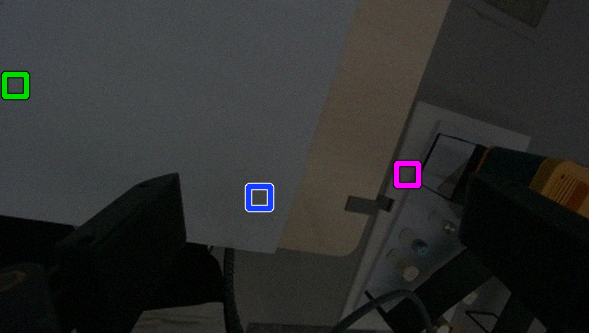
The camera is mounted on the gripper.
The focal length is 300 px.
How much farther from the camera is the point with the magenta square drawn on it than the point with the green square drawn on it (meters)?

~1.041m

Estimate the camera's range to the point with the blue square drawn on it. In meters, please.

~0.369m

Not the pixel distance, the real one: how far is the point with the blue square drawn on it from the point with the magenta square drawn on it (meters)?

~1.094m

